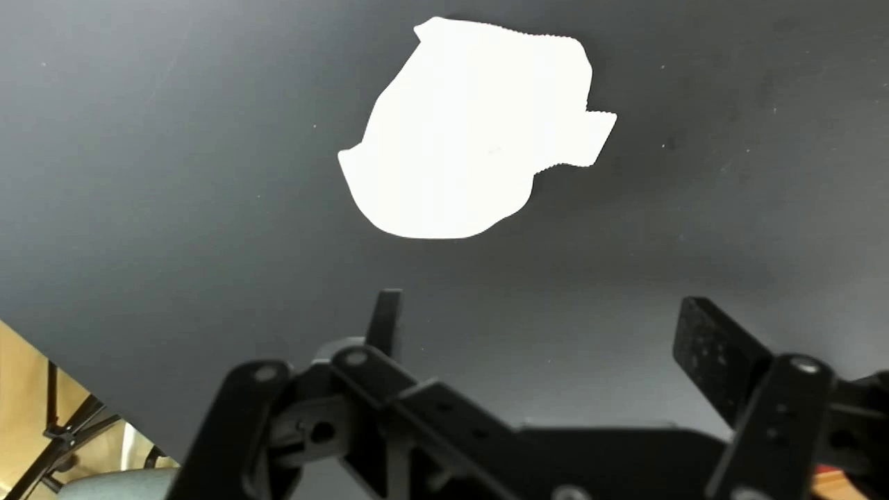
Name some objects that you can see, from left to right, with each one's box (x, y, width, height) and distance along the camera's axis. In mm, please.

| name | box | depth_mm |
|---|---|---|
| black metal tripod | [6, 362, 113, 138] | 1072 |
| white candy wrapper | [338, 17, 279, 222] | 305 |

